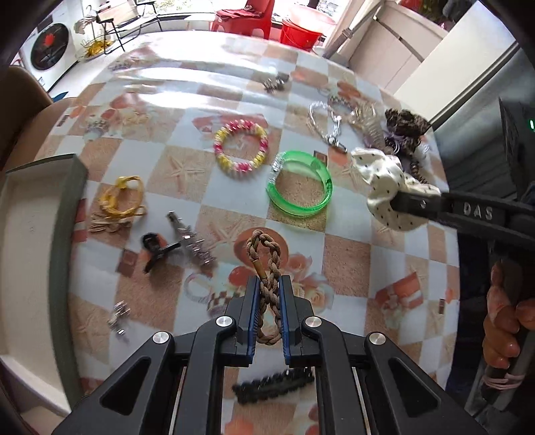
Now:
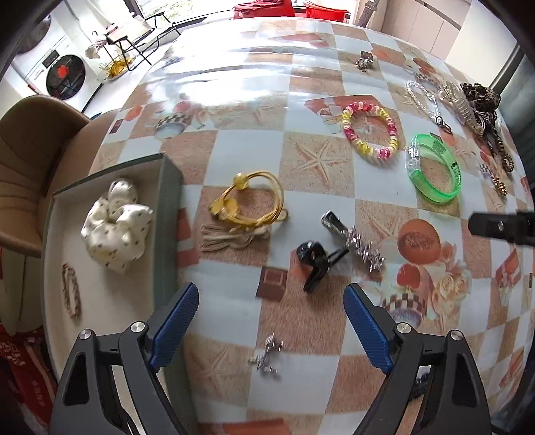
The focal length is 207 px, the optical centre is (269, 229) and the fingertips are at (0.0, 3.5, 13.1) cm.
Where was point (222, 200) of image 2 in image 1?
[106, 195]
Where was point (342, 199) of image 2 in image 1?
[189, 203]
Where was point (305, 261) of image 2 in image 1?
[147, 248]
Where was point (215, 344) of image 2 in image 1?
[89, 305]
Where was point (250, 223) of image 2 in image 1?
[117, 214]
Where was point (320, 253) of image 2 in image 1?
[154, 243]
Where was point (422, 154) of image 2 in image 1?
[292, 169]
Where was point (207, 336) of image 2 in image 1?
[85, 298]
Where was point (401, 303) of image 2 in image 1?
[230, 301]
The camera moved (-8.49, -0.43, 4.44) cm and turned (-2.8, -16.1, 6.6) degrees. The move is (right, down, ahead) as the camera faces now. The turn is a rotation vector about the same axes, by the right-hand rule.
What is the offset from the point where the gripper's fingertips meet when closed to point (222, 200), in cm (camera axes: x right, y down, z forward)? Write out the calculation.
Match in image 1: (106, 195)
Lens distortion: too large to triangulate
Depth by eye ≈ 16.0 cm
Right of the camera ≈ -3.8 cm
Down from the camera ≈ -2.3 cm
From the fingertips = (right, down, depth) − fingertips = (-3.8, -2.3, 16.0) − (0.0, 3.5, 13.1) = (-3.8, -5.8, 2.9) cm
Would the fingertips close on that exact spot? no
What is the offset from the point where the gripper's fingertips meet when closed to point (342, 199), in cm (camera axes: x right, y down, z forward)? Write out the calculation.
Match in image 1: (189, 203)
Lens distortion: too large to triangulate
Depth by eye ≈ 16.2 cm
Right of the camera ≈ 6.0 cm
Down from the camera ≈ -2.4 cm
From the fingertips = (right, down, depth) − fingertips = (6.0, -2.4, 16.2) − (0.0, 3.5, 13.1) = (6.0, -5.9, 3.1) cm
Would the fingertips close on that exact spot? no
